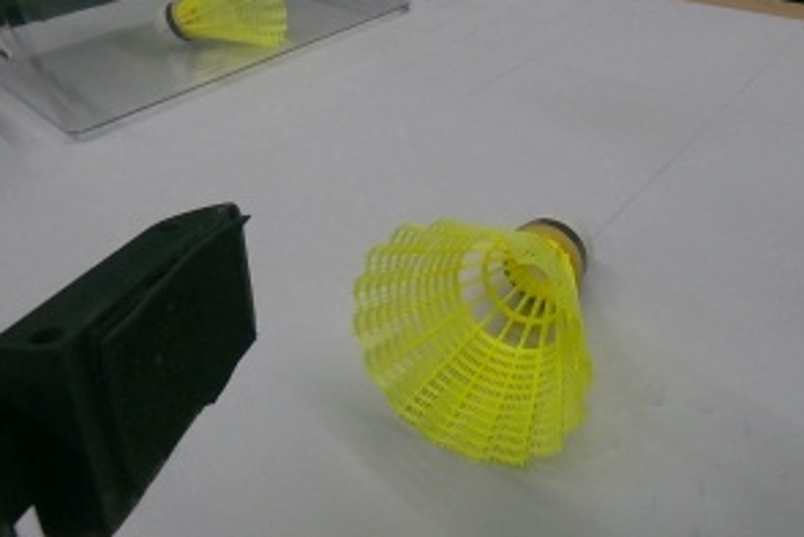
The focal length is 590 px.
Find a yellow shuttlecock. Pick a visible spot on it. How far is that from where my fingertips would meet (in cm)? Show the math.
Where the fingertips would meet: at (531, 244), depth: about 11.2 cm
Yellow shuttlecock: at (470, 336), depth: about 17.6 cm
Forward = object depth - fingertip depth = 17.6 - 11.2 = 6.4 cm
Right of the fingertips: about -1.3 cm
Down from the fingertips: about 3.1 cm
Total distance = sqrt(forward^2 + right^2 + down^2) = sqrt(6.4^2 + (-1.3)^2 + 3.1^2) = 7.2 cm
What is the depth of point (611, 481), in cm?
14.8
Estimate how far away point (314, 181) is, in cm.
26.3
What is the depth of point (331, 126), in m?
0.303
